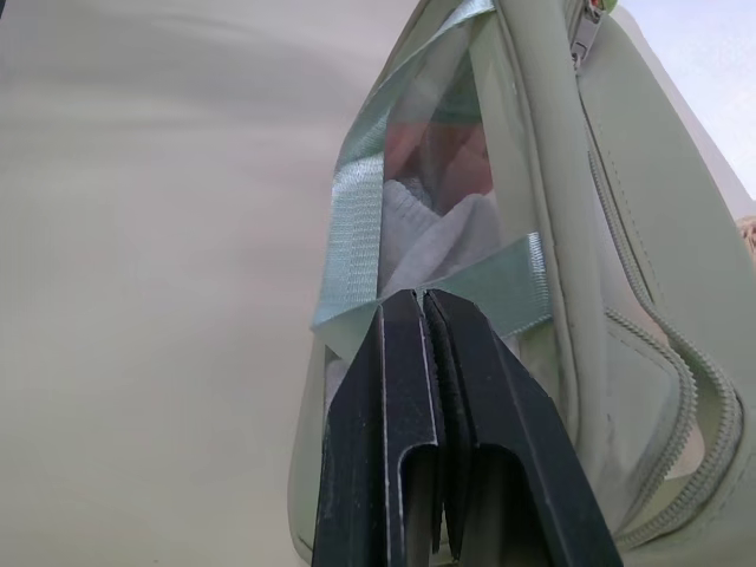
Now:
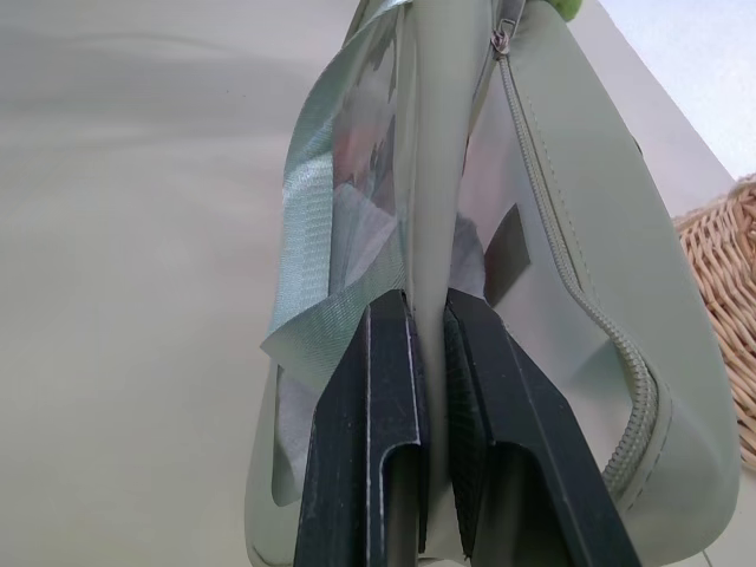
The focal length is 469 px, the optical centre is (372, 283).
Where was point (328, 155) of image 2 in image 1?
[381, 152]
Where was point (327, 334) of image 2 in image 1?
hidden
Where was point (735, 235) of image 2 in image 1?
out of view
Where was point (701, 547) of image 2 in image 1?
out of view
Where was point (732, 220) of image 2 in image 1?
out of view
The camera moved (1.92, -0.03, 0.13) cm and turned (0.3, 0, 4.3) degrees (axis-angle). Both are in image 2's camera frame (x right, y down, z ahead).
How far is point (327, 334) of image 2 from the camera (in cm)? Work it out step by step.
Same point in image 1: hidden, so can't triangulate
Depth by eye ≈ 12.2 cm
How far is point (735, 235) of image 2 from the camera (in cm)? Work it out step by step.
Same point in image 1: out of view, so can't triangulate
Depth by eye ≈ 28.5 cm
